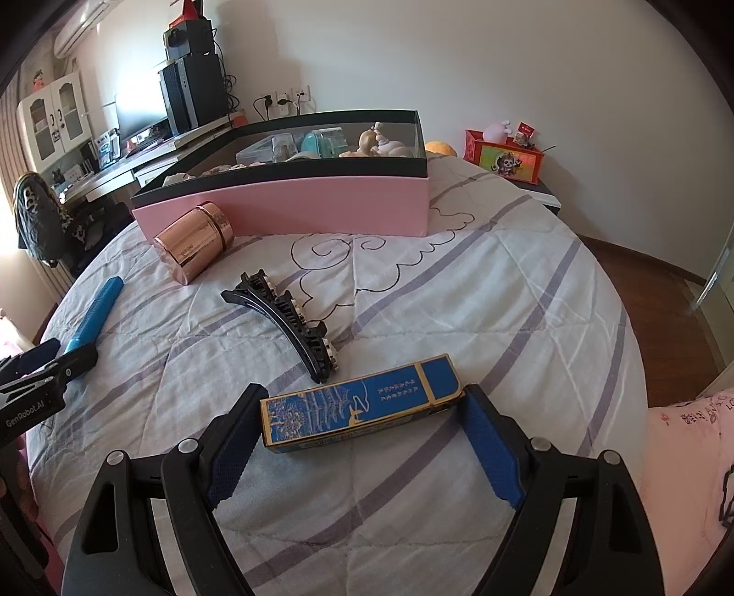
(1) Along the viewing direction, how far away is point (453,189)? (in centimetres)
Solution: 24.3
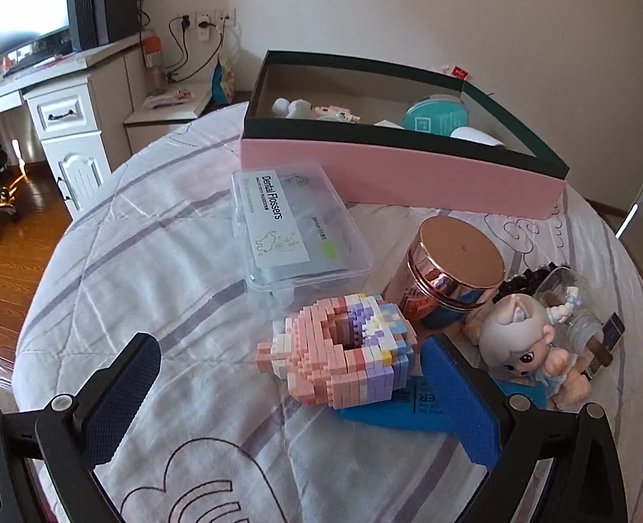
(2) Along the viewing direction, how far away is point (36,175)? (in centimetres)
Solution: 129.7
